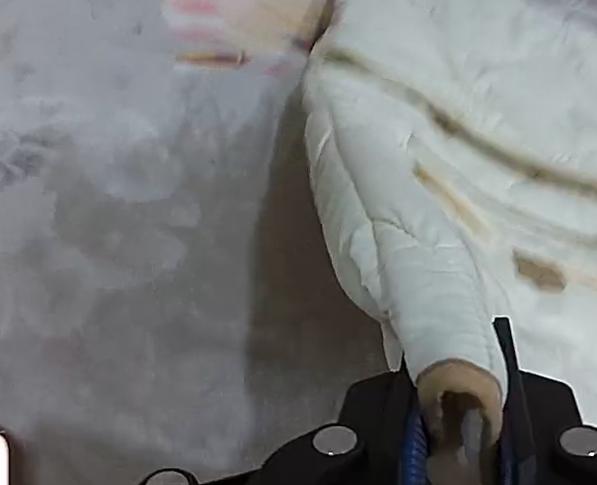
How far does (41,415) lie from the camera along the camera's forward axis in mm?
204

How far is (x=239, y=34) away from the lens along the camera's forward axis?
1.377 feet

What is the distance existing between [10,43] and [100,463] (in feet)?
1.03

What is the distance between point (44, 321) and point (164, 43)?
249 mm

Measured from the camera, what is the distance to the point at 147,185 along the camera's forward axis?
11.77 inches

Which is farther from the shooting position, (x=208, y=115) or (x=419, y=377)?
(x=208, y=115)

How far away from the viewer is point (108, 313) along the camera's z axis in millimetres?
242

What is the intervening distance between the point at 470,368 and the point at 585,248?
0.23 meters

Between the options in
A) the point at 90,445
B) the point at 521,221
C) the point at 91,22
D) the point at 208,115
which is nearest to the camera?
the point at 90,445

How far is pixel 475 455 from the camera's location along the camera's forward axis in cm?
9.8

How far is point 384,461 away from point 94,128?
29.6cm

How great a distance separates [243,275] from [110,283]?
0.216ft

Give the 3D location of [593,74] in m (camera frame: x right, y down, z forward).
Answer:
(0.221, -0.129, 0.365)

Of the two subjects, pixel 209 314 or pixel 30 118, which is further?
pixel 30 118

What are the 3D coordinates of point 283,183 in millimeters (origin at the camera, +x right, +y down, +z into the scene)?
(-9, -34, 321)

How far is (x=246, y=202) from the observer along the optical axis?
306 mm

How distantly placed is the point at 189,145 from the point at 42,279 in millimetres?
126

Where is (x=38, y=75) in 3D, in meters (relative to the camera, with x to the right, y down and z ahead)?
(-0.189, -0.107, 0.346)

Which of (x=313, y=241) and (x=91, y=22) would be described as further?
(x=91, y=22)

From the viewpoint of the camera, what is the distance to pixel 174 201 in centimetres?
29.6

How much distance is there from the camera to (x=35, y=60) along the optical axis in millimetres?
356

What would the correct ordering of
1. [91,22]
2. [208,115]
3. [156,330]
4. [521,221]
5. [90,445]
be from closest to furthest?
[90,445]
[156,330]
[521,221]
[208,115]
[91,22]

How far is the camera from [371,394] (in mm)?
99
